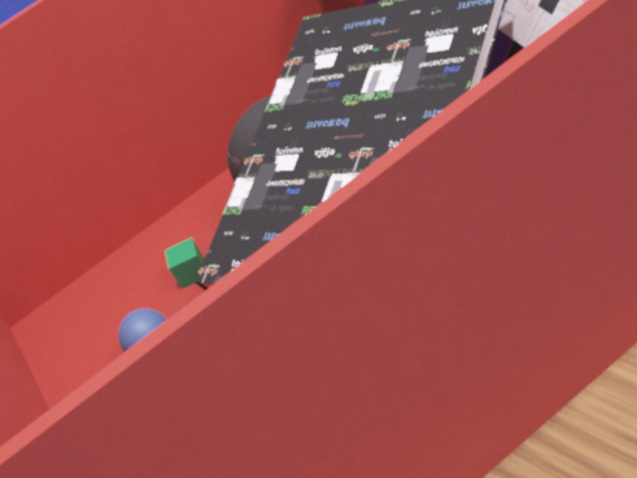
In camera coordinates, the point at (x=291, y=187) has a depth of 0.502 m.
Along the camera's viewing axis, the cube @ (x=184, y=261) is 0.600 m out.
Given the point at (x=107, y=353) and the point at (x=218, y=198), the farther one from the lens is the point at (x=218, y=198).
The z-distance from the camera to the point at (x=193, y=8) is 0.632 m.
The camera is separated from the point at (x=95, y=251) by 0.675 m.
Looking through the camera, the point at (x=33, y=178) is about 0.615 m away.
